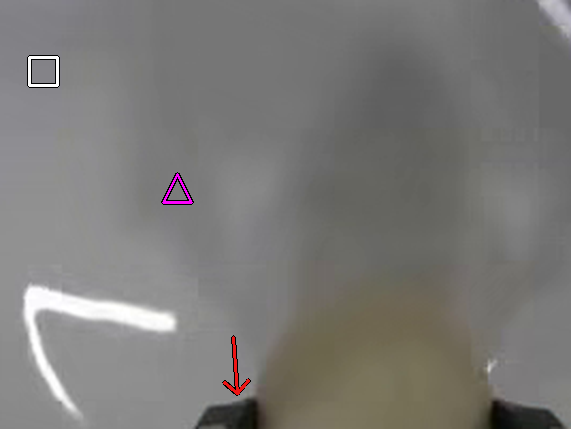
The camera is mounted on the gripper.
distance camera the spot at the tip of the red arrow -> About 26.8cm from the camera.
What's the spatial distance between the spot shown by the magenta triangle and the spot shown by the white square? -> Approximately 6.1cm.
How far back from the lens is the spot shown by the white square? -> Looks like 25.8cm.
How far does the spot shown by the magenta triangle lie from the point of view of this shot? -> About 26.5cm.
